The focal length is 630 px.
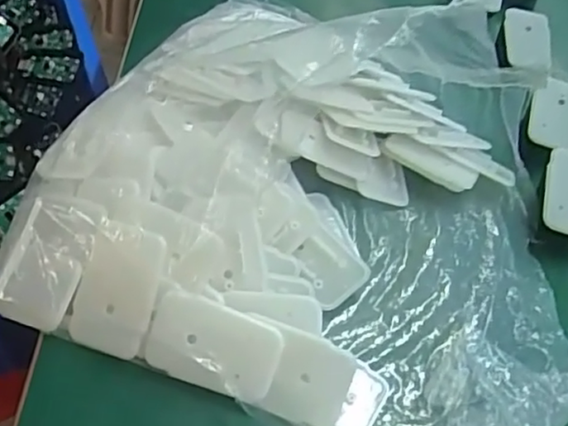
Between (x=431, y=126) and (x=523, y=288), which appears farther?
(x=431, y=126)

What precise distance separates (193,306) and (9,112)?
1.149 feet

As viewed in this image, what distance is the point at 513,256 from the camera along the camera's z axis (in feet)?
1.396

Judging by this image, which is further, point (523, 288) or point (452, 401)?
point (523, 288)

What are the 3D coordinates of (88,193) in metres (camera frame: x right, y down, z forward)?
(-0.115, -0.011, 0.366)

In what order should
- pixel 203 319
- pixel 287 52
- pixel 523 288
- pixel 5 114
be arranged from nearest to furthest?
pixel 203 319 → pixel 523 288 → pixel 287 52 → pixel 5 114

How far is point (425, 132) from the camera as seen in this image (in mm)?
457

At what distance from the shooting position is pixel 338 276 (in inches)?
15.00

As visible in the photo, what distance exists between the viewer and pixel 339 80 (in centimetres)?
46.4

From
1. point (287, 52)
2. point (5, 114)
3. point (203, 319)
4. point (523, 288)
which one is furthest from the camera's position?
point (5, 114)

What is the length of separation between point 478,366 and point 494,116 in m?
0.197

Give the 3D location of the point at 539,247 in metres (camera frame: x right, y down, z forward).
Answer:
(0.177, 0.024, 0.440)

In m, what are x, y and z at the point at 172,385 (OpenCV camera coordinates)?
(-0.059, 0.091, 0.327)

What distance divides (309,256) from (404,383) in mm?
93

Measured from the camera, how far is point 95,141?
0.379 meters

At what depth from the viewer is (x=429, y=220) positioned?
0.433 meters

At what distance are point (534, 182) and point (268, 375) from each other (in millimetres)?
269

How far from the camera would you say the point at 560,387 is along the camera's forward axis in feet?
1.149

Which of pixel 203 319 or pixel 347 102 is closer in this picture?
pixel 203 319

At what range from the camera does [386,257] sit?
0.405m

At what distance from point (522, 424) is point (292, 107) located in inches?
9.64

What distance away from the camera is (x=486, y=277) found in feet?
1.327

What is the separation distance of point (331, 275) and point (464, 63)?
0.584 ft
